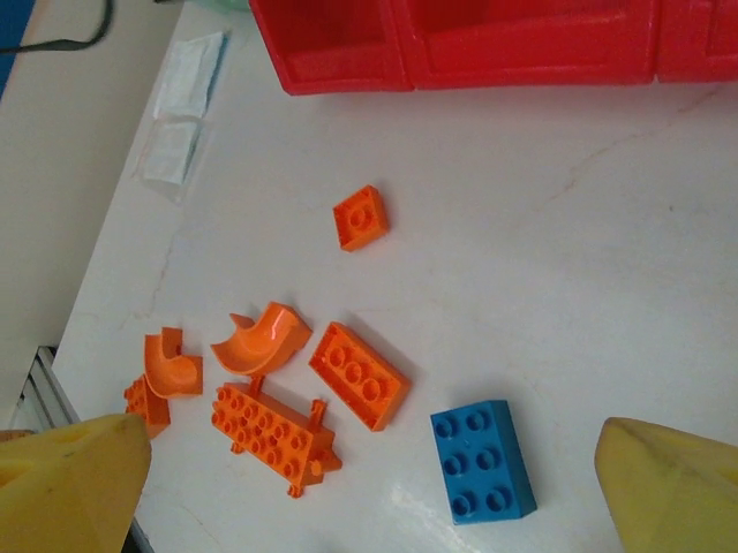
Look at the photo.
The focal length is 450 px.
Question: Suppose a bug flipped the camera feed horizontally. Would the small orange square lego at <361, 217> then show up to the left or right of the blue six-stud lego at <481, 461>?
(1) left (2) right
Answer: 2

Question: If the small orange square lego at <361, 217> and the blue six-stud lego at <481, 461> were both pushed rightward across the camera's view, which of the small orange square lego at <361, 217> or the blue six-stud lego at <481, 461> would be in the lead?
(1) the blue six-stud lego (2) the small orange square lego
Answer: 1

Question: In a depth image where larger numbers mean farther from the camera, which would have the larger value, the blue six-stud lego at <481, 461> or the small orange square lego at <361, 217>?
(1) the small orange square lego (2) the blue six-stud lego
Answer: 1

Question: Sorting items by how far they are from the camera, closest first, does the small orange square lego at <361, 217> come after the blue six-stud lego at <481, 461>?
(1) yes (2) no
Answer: 1

